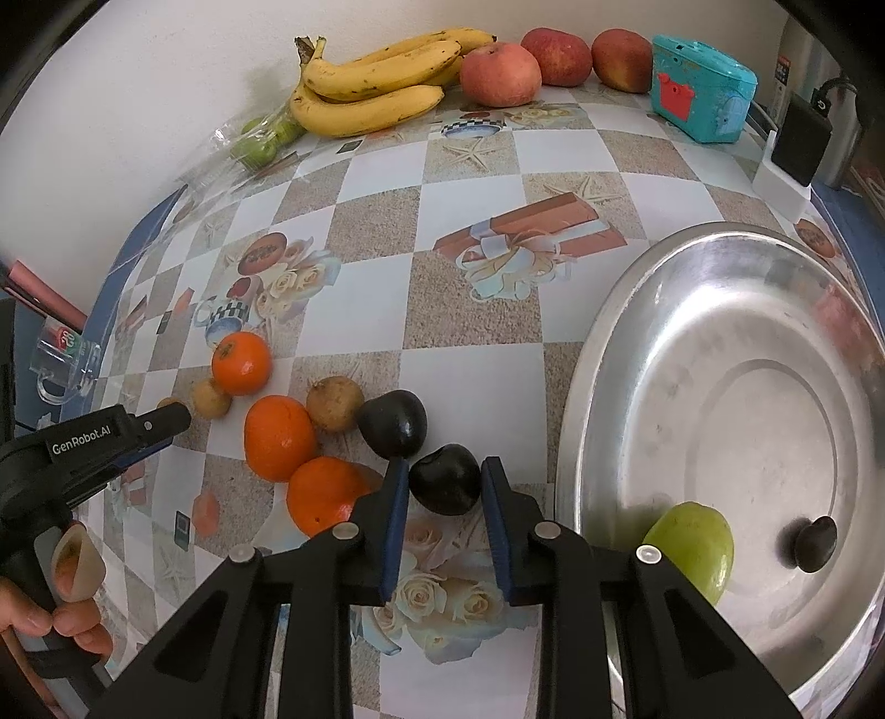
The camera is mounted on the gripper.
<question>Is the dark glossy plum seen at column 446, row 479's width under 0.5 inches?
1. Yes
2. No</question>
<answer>2. No</answer>
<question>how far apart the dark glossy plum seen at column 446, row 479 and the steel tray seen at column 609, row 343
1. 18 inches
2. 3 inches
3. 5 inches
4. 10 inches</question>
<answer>2. 3 inches</answer>
